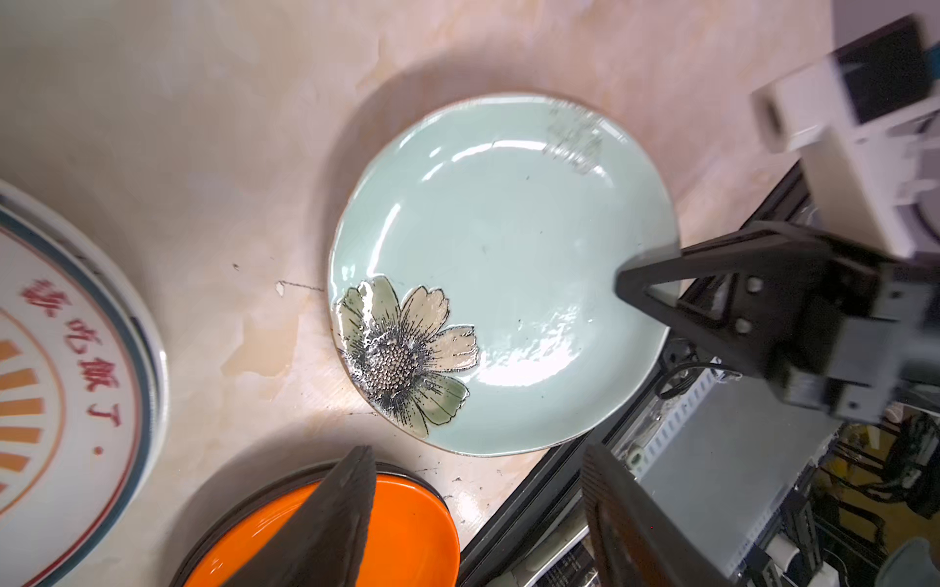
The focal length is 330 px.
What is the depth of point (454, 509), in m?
0.25
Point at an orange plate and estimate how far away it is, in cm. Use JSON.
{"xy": [412, 545], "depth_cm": 21.9}
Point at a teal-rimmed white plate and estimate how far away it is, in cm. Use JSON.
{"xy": [494, 349], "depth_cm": 20.8}
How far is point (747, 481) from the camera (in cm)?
46.2
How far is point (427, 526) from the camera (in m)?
0.21
